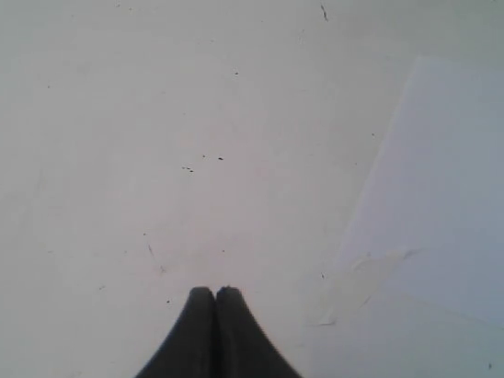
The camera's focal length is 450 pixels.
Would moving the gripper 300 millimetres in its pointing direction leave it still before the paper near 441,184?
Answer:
no
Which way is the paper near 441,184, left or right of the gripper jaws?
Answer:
right
